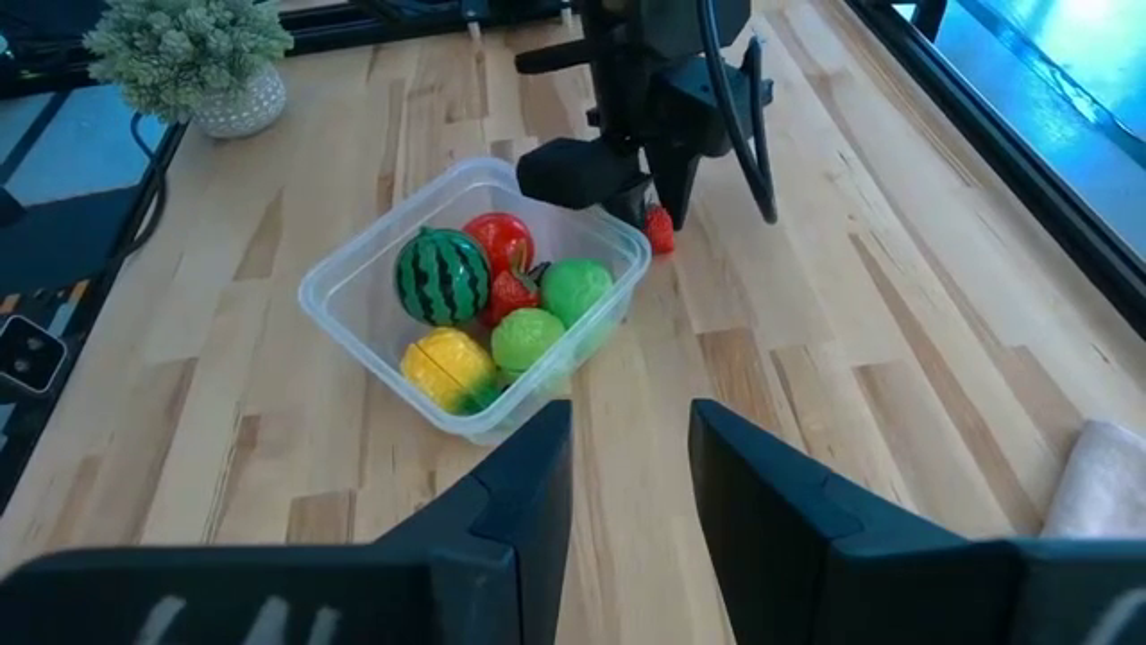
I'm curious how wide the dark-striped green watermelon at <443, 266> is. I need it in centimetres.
It measures about 5.9 centimetres.
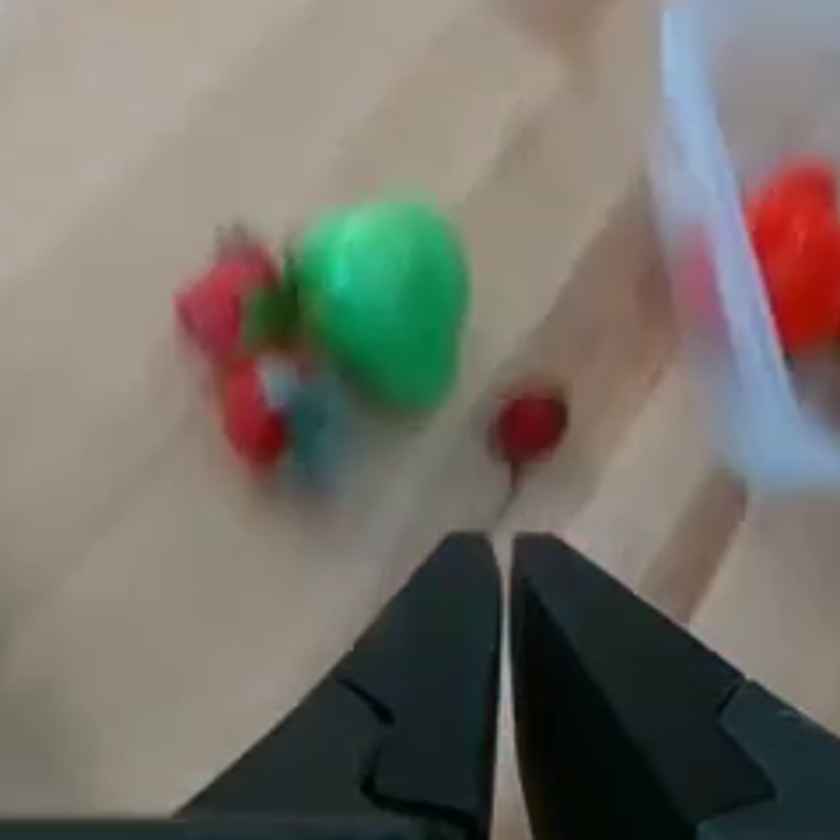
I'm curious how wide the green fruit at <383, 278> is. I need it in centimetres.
It measures about 4.7 centimetres.
